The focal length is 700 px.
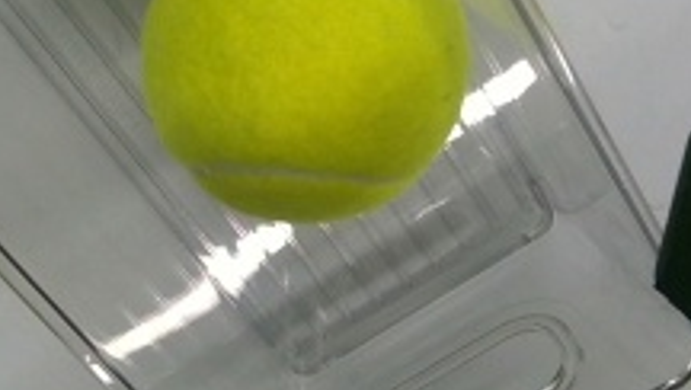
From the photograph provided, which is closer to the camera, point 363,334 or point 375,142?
point 375,142

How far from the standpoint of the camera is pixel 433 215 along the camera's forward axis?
0.201 meters

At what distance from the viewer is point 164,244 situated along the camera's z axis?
0.194 meters

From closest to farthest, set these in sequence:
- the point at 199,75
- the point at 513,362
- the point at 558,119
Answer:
the point at 199,75, the point at 513,362, the point at 558,119

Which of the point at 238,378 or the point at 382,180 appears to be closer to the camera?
the point at 382,180

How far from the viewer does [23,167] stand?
182 millimetres

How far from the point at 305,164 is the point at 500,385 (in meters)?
0.081

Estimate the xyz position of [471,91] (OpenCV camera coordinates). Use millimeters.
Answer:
(33, -28, 189)

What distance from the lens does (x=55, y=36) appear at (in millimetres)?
172

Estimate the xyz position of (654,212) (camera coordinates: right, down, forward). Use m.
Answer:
(0.089, 0.005, 0.208)

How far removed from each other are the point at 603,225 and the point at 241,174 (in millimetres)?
124

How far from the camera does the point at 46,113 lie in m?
0.178

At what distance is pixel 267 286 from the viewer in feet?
0.665

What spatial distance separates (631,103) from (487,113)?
0.130 ft

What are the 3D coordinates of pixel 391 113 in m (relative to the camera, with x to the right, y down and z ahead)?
(0.008, -0.014, 0.123)

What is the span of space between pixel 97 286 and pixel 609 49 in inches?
6.14

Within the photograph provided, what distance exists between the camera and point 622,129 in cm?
19.8

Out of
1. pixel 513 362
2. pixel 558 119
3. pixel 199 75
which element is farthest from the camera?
pixel 558 119

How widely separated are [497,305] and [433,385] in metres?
0.032

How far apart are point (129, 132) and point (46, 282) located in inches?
2.06

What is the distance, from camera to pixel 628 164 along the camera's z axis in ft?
0.663

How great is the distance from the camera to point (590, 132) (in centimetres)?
19.7

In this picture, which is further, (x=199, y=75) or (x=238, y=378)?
(x=238, y=378)
